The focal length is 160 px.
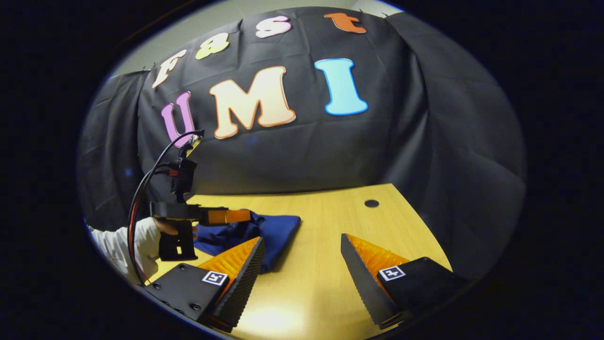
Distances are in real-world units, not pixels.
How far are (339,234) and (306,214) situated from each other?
167mm

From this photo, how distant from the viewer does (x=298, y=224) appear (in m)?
0.483

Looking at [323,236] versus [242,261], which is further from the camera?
[323,236]

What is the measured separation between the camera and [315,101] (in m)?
0.528

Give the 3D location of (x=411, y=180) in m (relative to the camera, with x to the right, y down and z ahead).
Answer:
(0.554, 0.037, 0.621)

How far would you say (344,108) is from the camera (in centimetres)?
51.5

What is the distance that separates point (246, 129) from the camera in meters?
0.586

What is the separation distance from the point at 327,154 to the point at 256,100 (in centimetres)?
39.3

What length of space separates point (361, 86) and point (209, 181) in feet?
3.034

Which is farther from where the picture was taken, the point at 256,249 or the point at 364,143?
the point at 364,143

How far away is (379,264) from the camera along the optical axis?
0.267ft

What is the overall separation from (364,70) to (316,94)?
0.252 metres

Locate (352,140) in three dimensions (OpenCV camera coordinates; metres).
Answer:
(0.196, -0.147, 0.563)

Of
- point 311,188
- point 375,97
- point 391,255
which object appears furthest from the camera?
point 311,188

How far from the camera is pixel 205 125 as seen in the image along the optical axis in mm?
581

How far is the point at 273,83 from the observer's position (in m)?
0.515

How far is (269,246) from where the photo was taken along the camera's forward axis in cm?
34.0

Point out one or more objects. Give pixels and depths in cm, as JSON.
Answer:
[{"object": "jeans", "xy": [278, 226], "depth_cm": 43.2}]
